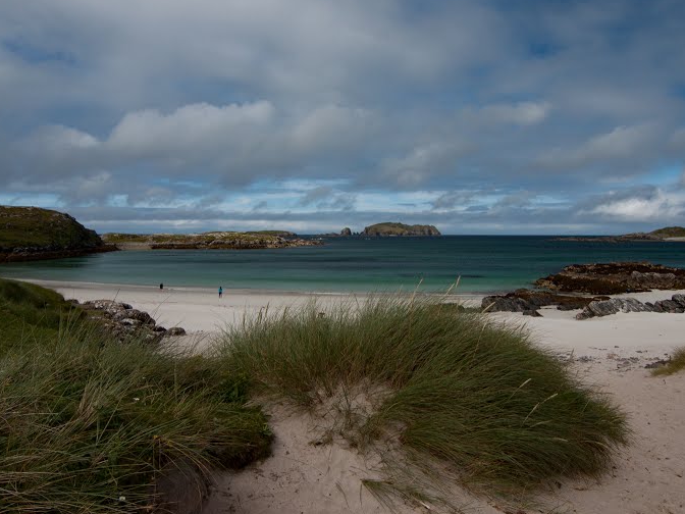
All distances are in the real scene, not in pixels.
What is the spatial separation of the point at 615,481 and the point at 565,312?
71.9ft

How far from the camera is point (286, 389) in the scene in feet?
17.1

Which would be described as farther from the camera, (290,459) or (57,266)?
(57,266)

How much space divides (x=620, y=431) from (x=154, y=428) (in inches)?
212

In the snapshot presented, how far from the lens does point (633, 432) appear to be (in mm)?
6775

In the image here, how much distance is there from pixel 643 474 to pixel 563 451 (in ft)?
4.85

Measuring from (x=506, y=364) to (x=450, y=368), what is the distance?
68 centimetres

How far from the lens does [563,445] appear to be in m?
5.00

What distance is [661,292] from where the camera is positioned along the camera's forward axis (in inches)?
1329

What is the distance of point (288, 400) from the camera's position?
5.17 m

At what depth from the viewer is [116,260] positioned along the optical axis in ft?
225

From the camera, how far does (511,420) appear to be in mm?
4769

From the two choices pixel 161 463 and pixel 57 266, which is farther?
pixel 57 266

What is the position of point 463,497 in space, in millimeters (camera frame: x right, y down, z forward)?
(1046, 2074, 4335)

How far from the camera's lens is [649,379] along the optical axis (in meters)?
10.6

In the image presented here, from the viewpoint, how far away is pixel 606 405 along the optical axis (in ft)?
20.5

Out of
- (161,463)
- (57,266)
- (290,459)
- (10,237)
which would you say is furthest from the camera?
(10,237)

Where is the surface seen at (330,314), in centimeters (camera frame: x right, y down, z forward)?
(-15, 75, 648)

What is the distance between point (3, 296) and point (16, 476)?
10156mm

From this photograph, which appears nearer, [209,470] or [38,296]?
[209,470]

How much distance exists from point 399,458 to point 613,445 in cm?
304

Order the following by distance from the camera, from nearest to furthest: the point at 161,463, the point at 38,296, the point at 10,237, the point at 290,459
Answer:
the point at 161,463 → the point at 290,459 → the point at 38,296 → the point at 10,237

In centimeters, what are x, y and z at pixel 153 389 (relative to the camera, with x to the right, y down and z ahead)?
(-167, 117, 445)
